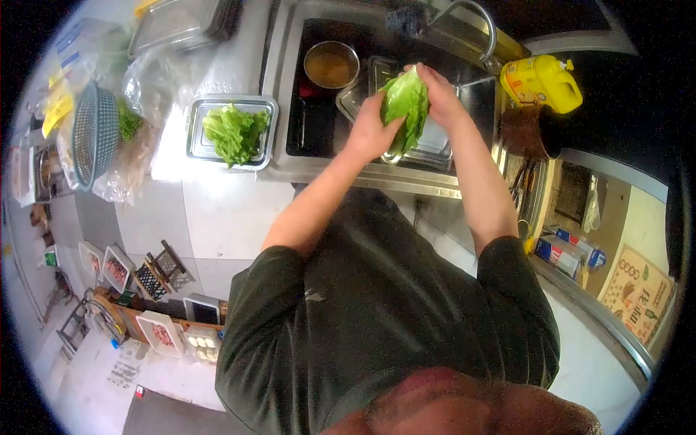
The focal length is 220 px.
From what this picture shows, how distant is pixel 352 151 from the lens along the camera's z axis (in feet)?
1.195

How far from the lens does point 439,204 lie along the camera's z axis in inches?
48.95

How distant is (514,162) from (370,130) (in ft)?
2.132

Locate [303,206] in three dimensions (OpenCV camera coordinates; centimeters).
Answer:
(-5.9, -3.1, 35.8)

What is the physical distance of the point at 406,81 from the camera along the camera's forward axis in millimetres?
326

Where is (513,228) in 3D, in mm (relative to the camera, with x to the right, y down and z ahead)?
(300, 5, 302)

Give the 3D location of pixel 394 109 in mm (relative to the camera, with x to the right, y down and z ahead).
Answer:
(95, -204, 348)

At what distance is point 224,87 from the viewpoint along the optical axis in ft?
1.441

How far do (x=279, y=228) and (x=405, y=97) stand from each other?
0.313m

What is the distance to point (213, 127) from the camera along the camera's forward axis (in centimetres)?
45.6

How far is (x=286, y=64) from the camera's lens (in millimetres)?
447

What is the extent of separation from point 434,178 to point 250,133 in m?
0.533

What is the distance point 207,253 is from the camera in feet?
4.538

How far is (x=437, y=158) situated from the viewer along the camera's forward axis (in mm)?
756

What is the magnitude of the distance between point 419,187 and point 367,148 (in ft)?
0.995

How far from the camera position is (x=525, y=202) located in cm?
66.4

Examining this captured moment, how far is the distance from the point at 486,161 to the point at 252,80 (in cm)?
56.0
